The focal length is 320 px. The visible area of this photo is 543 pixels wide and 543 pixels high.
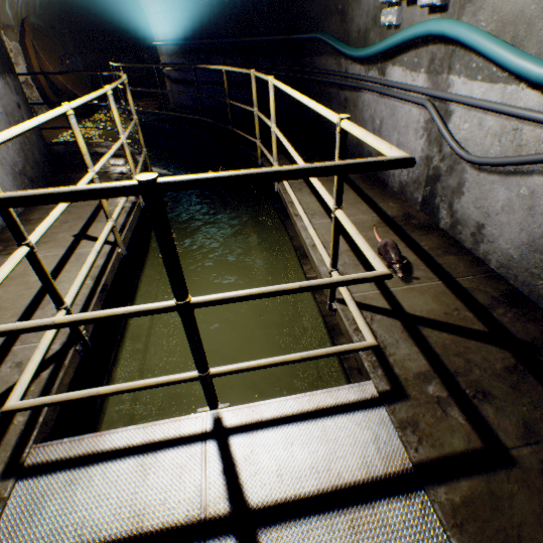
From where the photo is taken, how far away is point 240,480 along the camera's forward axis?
1.45 m

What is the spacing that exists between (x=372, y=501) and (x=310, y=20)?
6.40 m

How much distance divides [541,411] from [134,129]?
14432 millimetres

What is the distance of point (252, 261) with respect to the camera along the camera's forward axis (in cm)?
471

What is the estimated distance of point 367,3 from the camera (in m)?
3.90

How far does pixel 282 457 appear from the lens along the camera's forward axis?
59.7 inches

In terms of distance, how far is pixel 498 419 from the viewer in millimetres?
1567

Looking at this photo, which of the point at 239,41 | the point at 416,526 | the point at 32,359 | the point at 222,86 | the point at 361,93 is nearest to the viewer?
the point at 416,526

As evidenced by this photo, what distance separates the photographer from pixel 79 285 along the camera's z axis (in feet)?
7.55

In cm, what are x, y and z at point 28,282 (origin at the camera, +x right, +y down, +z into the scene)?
(-206, 10, 284)

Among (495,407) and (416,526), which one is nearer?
(416,526)

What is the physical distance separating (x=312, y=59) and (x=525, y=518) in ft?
20.9

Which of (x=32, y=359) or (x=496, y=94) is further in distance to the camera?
(x=496, y=94)

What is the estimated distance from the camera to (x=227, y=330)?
3.59 metres

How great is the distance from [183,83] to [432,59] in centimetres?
783

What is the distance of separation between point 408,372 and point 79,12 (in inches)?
781

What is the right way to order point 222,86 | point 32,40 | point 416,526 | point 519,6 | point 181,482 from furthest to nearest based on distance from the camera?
point 32,40
point 222,86
point 519,6
point 181,482
point 416,526

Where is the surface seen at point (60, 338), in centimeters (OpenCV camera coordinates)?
(-143, 46, 225)

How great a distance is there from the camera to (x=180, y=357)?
10.9 feet

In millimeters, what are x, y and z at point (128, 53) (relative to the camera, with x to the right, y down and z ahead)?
(-7488, -11445, 17567)

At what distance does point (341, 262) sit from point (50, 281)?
2.09 meters

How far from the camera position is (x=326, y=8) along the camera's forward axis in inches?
189

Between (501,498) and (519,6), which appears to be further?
(519,6)
